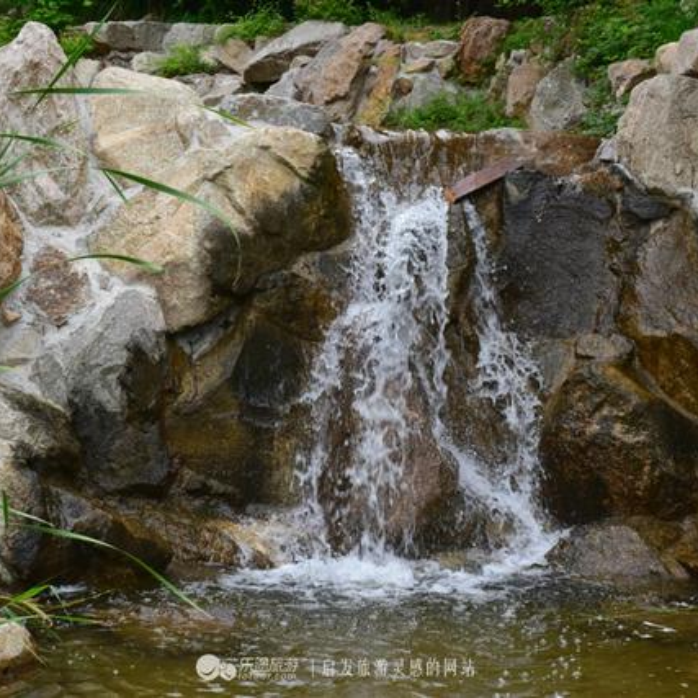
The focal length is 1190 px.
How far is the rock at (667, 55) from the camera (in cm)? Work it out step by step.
Edge pixels: (668, 42), (663, 72)
True size ≈ 22.4 cm
Apparent size = sqrt((668 - 663)^2 + (72 - 42)^2) = 30 px
Distance from the camera = focal length * true size / apparent size = 1190 * 22.4 / 30 = 888.5 cm
